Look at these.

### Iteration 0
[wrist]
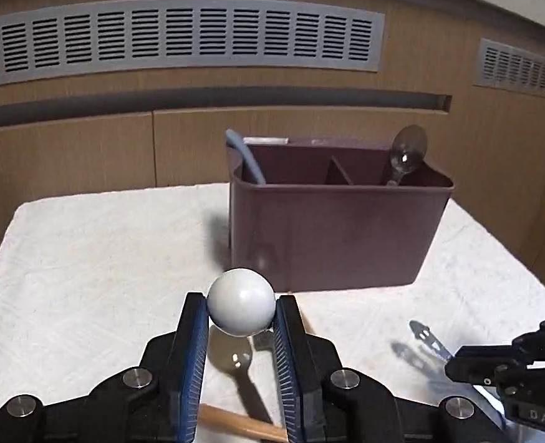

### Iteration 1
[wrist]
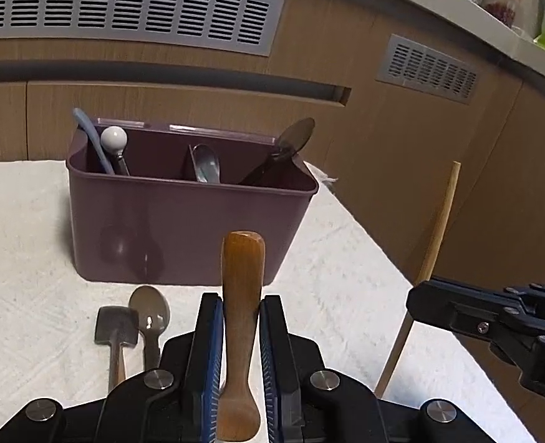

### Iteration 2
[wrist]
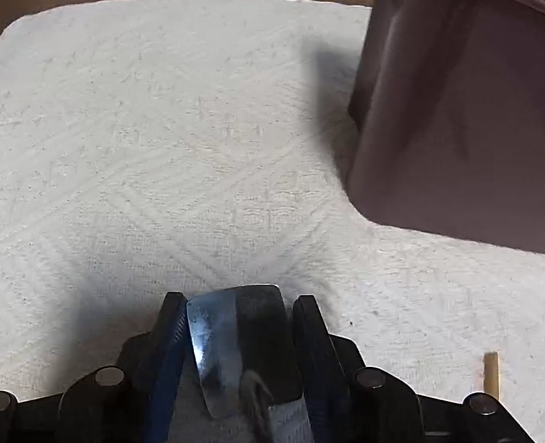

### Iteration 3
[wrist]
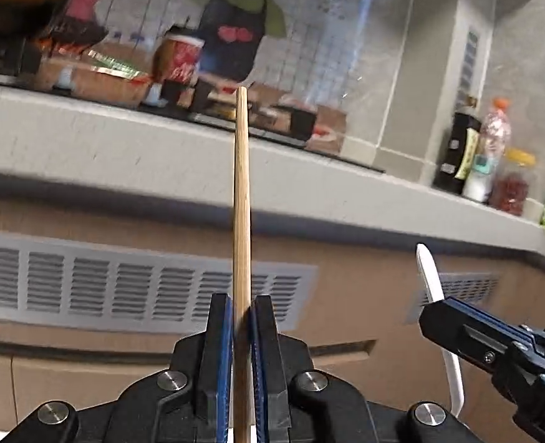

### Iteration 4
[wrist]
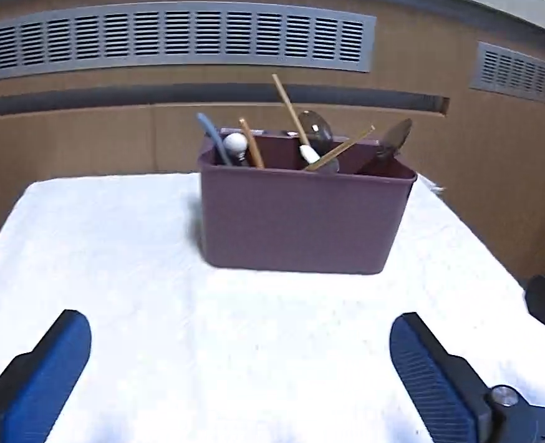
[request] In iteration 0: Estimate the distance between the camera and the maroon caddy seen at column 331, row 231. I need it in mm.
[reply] 292 mm.
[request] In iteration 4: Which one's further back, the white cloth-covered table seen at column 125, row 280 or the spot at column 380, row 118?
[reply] The spot at column 380, row 118.
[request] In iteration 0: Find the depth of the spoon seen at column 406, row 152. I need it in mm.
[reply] 340 mm.
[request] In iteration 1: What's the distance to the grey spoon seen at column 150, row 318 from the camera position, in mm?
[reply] 274 mm.
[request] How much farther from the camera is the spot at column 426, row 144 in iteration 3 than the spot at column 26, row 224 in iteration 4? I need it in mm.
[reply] 607 mm.
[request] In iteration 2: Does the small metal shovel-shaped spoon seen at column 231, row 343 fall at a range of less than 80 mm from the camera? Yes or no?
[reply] No.
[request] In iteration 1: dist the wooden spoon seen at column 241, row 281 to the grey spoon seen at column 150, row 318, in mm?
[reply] 184 mm.
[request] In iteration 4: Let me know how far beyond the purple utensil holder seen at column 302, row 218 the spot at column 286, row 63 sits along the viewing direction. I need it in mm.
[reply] 136 mm.
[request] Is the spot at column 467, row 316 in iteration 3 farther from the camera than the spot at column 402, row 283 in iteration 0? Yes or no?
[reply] No.
